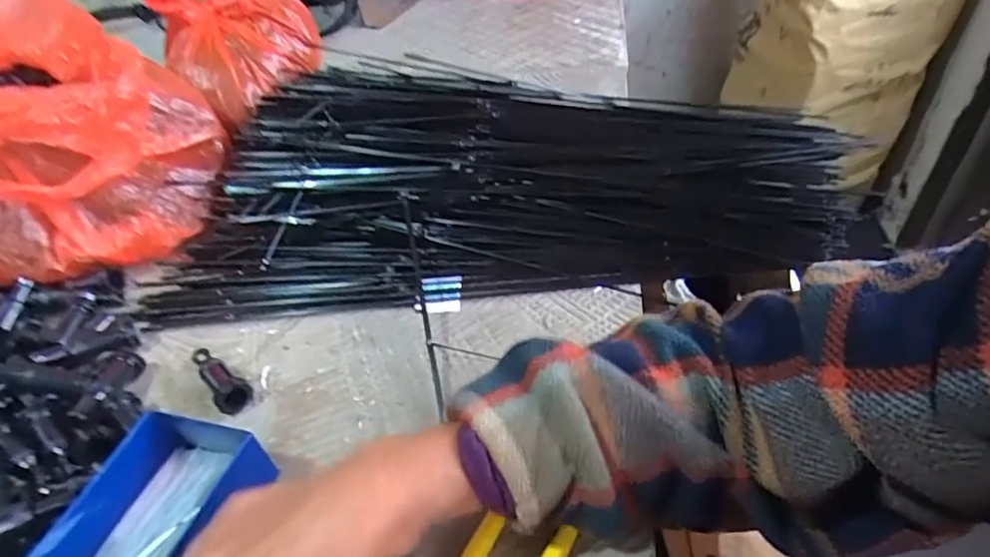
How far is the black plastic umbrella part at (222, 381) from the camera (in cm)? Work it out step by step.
Endpoints: (193, 353), (246, 406)
Real size: about 5.3 cm
Apparent size = sqrt((246 - 193)^2 + (406 - 353)^2) = 75 px
Focal length: about 580 px
Depth = focal length * real size / apparent size = 580 * 5.3 / 75 = 41.0 cm
